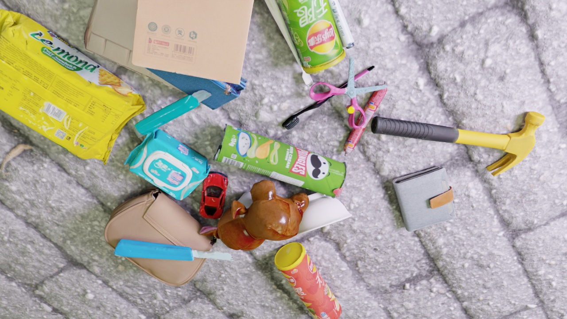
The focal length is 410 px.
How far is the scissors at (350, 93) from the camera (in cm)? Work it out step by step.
Opposite edges: (312, 85), (365, 125)
True size across the line of sight ≈ 11.3 cm
Size in pixels = sqrt((365 - 312)^2 + (125 - 85)^2) = 66 px
Depth = focal length * true size / size in pixels = 410 * 11.3 / 66 = 70.2 cm
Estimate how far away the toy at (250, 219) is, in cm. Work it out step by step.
Opposite edges: (200, 233), (308, 197)
True size across the line of sight ≈ 21.4 cm
Size in pixels = sqrt((308 - 200)^2 + (233 - 197)^2) = 114 px
Depth = focal length * true size / size in pixels = 410 * 21.4 / 114 = 77.0 cm
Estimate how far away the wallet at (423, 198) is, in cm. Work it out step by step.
Opposite edges: (417, 171), (433, 224)
True size across the line of sight ≈ 11.0 cm
Size in pixels = sqrt((433 - 417)^2 + (224 - 171)^2) = 55 px
Depth = focal length * true size / size in pixels = 410 * 11.0 / 55 = 82.0 cm
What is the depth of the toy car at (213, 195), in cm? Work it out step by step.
Opposite edges: (217, 171), (209, 218)
True size across the line of sight ≈ 9.3 cm
Size in pixels = sqrt((217 - 209)^2 + (218 - 171)^2) = 48 px
Depth = focal length * true size / size in pixels = 410 * 9.3 / 48 = 79.4 cm
